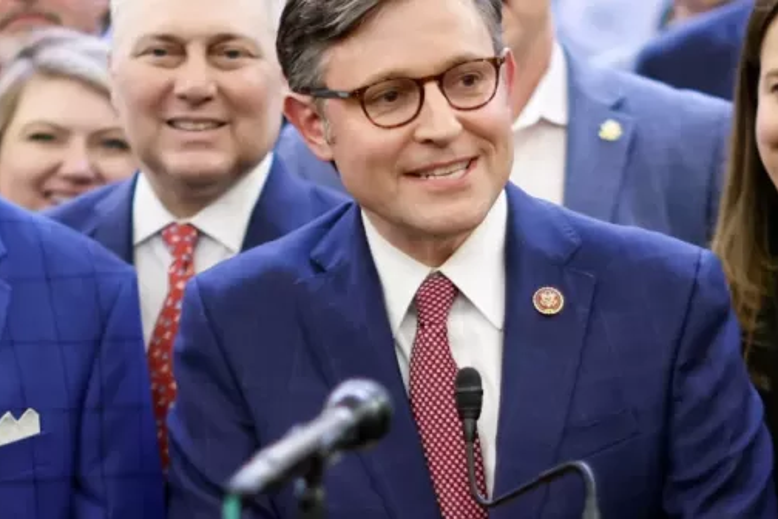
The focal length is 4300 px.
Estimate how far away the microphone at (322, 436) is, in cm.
512.5
